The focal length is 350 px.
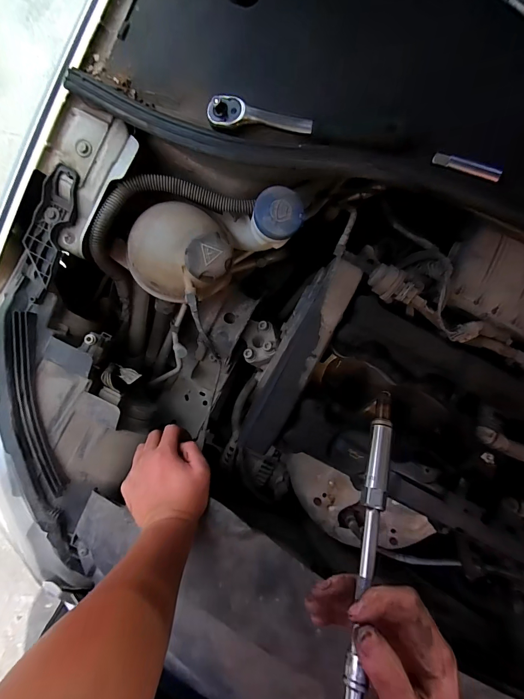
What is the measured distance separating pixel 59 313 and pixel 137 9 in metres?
0.36

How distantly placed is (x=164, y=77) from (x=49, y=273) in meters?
0.26

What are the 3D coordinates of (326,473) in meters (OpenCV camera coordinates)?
(0.105, 0.203, 0.566)

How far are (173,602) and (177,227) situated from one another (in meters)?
0.40

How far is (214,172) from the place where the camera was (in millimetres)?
431

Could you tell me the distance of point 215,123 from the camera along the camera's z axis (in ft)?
1.16

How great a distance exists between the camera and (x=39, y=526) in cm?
44.6

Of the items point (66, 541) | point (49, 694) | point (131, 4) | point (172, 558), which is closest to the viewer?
point (49, 694)

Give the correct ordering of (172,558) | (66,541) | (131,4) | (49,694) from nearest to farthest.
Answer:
1. (49,694)
2. (172,558)
3. (131,4)
4. (66,541)

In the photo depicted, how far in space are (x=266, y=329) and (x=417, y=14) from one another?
0.38 m

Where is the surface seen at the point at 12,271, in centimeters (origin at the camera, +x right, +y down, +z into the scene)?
(-31.6, -9.9, 43.9)

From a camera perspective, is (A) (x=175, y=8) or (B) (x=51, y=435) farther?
(B) (x=51, y=435)

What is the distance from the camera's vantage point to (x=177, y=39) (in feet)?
1.21

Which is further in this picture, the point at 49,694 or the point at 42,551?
the point at 42,551

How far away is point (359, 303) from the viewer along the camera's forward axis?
1.412ft

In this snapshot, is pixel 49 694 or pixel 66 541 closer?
pixel 49 694

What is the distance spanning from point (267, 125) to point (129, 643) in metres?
0.44

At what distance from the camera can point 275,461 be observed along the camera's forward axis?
0.65 meters

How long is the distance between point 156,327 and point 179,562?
372mm

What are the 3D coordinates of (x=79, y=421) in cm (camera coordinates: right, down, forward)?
(-24.0, 9.5, 45.7)

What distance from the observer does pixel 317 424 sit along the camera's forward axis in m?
0.43

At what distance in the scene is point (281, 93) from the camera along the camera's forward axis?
0.36 m

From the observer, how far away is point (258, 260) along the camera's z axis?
540 millimetres
